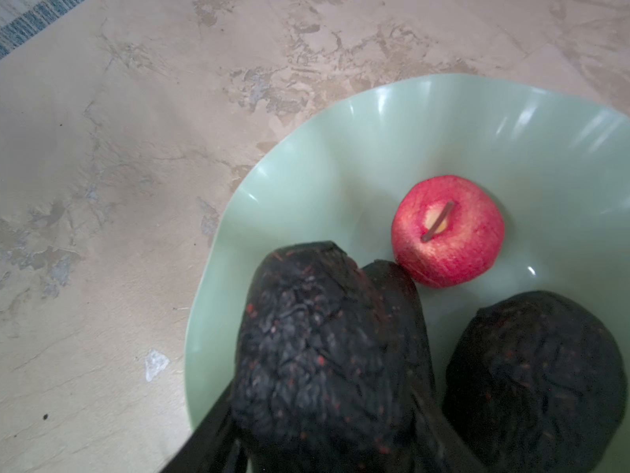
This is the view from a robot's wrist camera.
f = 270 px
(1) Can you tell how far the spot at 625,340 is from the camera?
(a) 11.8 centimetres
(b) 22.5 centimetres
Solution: a
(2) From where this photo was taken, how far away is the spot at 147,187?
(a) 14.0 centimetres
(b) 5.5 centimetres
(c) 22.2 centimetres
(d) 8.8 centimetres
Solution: c
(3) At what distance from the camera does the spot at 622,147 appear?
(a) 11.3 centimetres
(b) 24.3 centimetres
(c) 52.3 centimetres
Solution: a
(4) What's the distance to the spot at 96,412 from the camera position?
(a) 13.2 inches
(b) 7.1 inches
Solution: b
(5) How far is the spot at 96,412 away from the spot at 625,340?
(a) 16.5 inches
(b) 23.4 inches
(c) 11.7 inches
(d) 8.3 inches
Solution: c
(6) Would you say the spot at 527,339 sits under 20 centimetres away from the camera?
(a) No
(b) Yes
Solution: b
